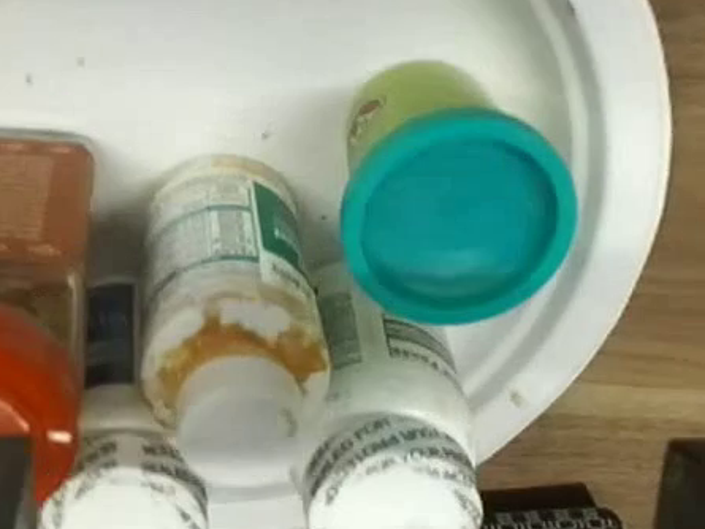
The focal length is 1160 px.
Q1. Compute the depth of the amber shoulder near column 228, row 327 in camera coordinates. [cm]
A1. 24.6

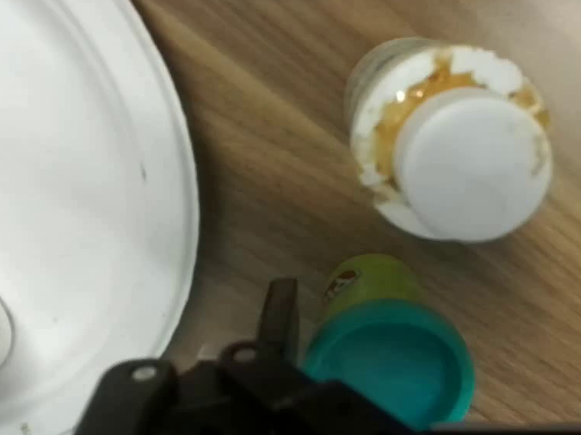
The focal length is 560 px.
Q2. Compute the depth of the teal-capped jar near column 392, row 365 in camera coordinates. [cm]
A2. 16.5

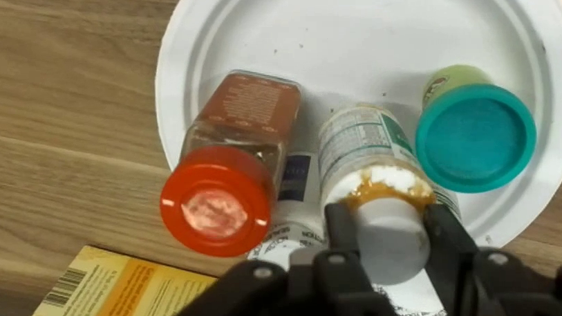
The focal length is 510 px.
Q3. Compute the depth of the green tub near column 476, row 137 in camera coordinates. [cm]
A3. 22.1

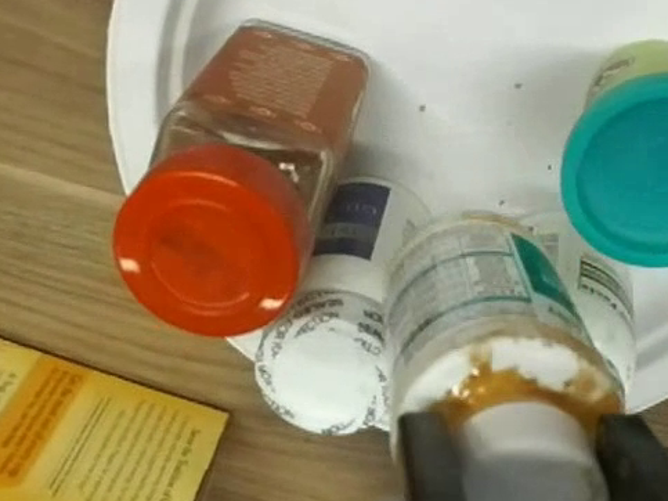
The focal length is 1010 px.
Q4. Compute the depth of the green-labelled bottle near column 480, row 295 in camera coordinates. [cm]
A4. 19.0

